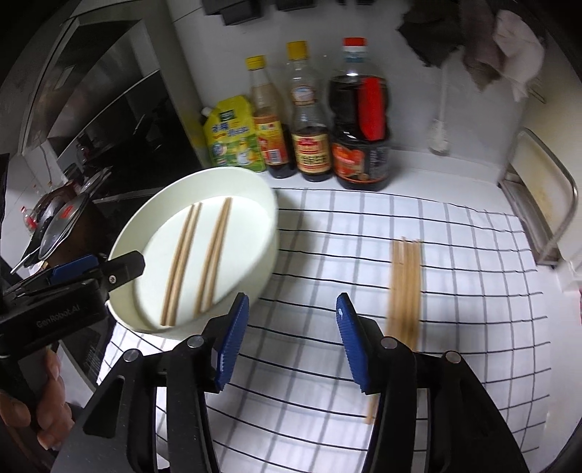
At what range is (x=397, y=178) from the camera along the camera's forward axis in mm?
384

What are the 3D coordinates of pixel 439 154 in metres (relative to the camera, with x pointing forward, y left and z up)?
(0.350, -0.297, 0.189)

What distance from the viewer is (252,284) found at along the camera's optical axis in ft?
0.761

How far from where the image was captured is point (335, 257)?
30.1 centimetres

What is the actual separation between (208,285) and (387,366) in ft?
0.850

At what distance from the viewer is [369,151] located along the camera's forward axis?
30.3cm

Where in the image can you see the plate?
[269,218]

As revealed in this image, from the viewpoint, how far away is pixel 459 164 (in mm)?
344

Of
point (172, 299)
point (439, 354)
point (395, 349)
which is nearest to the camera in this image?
point (395, 349)

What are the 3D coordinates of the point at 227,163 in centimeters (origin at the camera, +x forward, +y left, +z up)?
(46.2, 14.5, 19.0)

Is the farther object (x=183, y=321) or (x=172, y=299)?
(x=172, y=299)

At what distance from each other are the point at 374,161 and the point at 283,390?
340 millimetres

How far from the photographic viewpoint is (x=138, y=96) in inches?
11.84

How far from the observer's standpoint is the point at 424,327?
0.219 metres

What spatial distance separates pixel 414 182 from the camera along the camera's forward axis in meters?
0.370

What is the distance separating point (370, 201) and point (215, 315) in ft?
0.888

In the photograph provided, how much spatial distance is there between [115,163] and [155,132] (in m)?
0.275

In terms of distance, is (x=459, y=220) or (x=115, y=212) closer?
(x=459, y=220)
